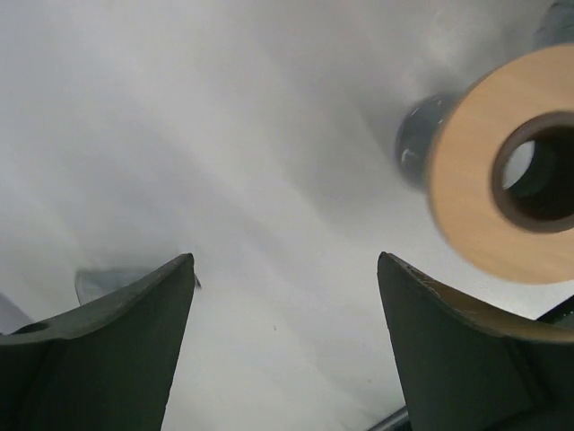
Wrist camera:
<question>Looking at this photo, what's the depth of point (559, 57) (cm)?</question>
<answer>About 16.2 cm.</answer>
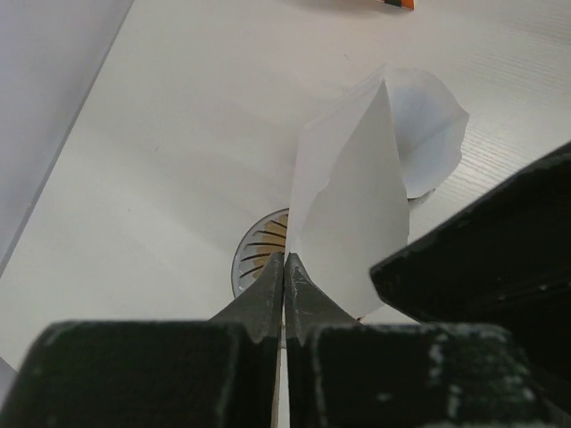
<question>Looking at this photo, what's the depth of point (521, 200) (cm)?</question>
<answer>About 8.3 cm.</answer>
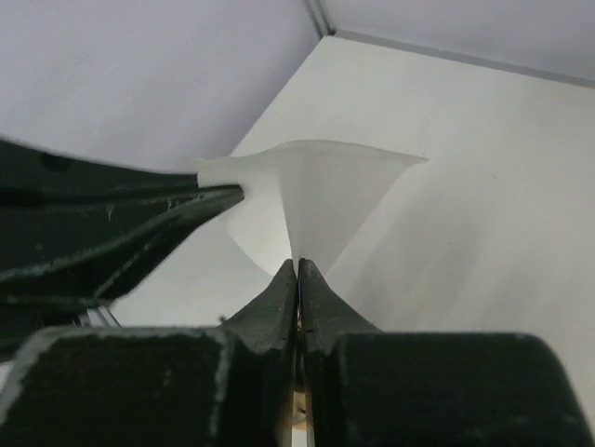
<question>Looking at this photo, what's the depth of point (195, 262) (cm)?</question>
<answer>About 64.4 cm.</answer>
